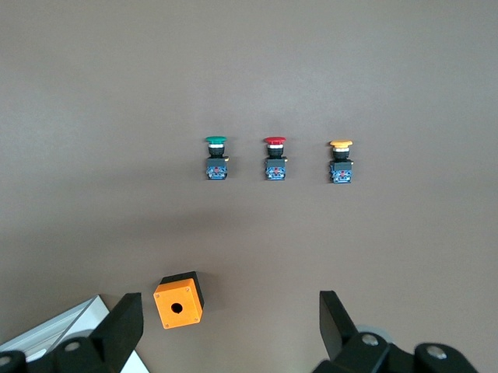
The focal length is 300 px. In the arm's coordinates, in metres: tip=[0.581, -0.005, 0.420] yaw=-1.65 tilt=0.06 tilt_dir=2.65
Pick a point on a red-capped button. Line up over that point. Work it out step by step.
Red-capped button: pixel (277, 140)
Going straight down, the gripper lands at: (248, 180)
Gap right in the image ~ 0.053 m
Gap up in the image ~ 0.076 m
Image right, in the arm's axes = (cos(yaw), sin(yaw)) = (cos(-1.65), sin(-1.65)) = (-0.079, -0.997)
Image up, in the arm's axes = (-sin(yaw), cos(yaw)) = (0.997, -0.079)
Move = gap right * image right + gap up * image up = 0.053 * (-0.079, -0.997) + 0.076 * (0.997, -0.079) = (0.072, -0.059) m
New position = tip + move = (0.581, -0.005) + (0.072, -0.059) = (0.653, -0.064) m
Length of the move = sqrt(0.072**2 + (-0.059)**2) = 0.093 m
Lined up already (within 0.02 m)? 0.093 >= 0.02, so no
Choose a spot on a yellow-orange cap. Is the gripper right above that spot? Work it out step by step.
Yellow-orange cap: pixel (341, 144)
Going straight down, the gripper lands at: (248, 180)
Gap right in the image ~ 0.168 m
Gap up in the image ~ 0.069 m
Image right, in the arm's axes = (cos(yaw), sin(yaw)) = (cos(-1.65), sin(-1.65)) = (-0.079, -0.997)
Image up, in the arm's axes = (-sin(yaw), cos(yaw)) = (0.997, -0.079)
Move = gap right * image right + gap up * image up = 0.168 * (-0.079, -0.997) + 0.069 * (0.997, -0.079) = (0.056, -0.173) m
New position = tip + move = (0.581, -0.005) + (0.056, -0.173) = (0.637, -0.178) m
Length of the move = sqrt(0.056**2 + (-0.173)**2) = 0.182 m
Lined up (within 0.02 m)? 0.182 >= 0.02, so no
